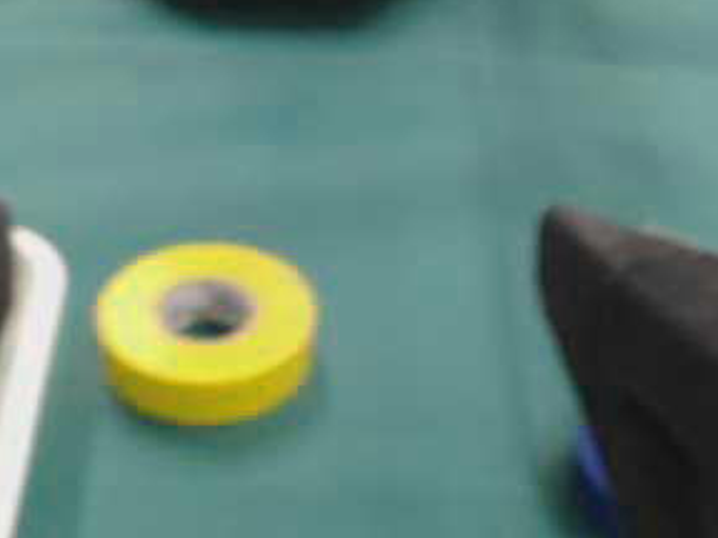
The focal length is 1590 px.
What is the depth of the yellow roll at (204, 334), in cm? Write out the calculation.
True span ≈ 7.5 cm
Edges: (98, 334), (316, 334)
Span in the image = 316 - 98 = 218 px
Depth = focal length · true span / span in the image = 1590 · 7.5 / 218 = 54.7 cm
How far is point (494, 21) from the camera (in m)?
0.766
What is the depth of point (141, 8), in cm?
76.2
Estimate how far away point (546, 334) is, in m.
0.582
